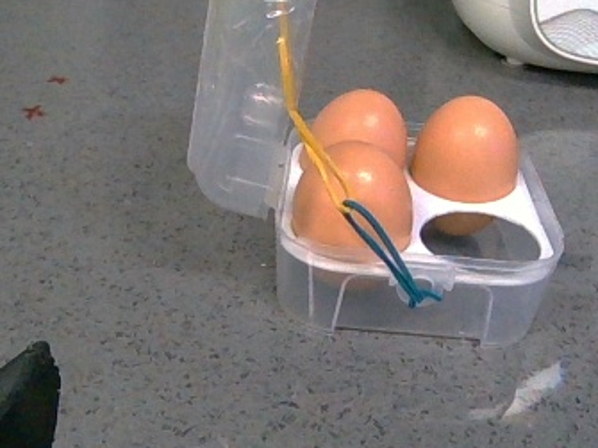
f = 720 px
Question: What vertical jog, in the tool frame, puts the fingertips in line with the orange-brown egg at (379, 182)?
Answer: Down 37 mm

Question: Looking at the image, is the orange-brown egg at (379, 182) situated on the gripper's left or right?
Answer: Right

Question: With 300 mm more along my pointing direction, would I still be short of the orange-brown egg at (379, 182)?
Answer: No

